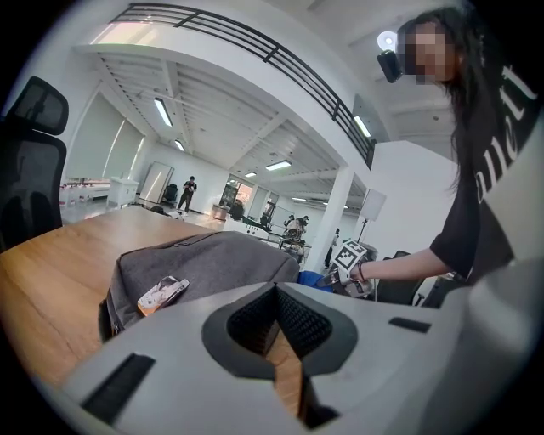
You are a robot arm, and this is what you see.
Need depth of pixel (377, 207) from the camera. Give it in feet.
The depth of pixel (377, 207) is 5.0 feet.
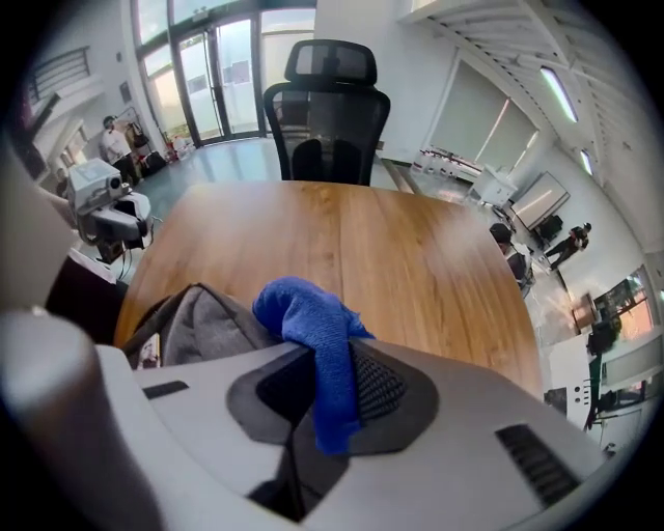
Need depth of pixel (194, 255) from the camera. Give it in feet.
The depth of pixel (194, 255) is 0.8 feet.
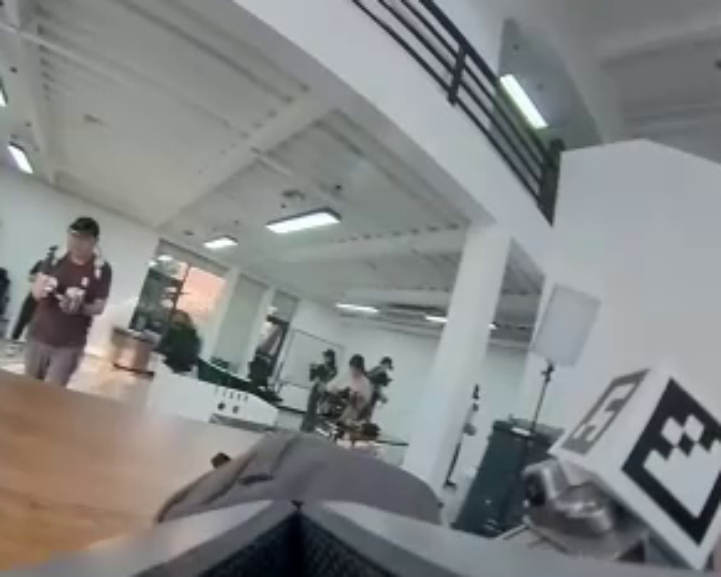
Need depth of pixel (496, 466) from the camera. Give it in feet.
The depth of pixel (496, 466) is 7.2 feet.
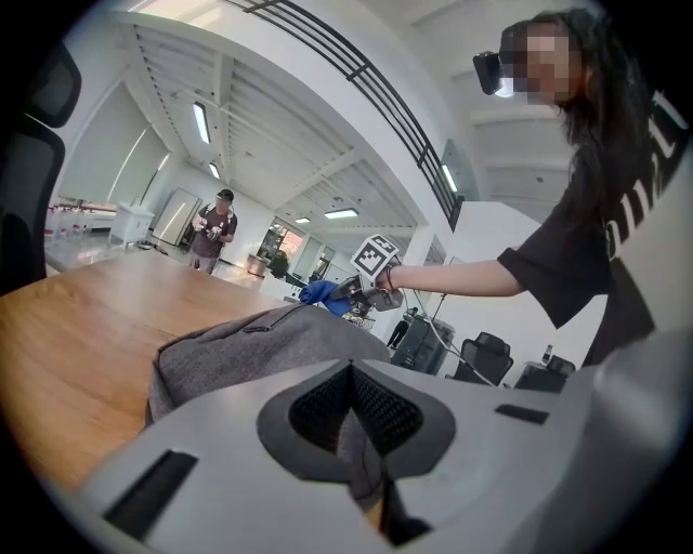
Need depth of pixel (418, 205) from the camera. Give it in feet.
The depth of pixel (418, 205) is 7.0 feet.
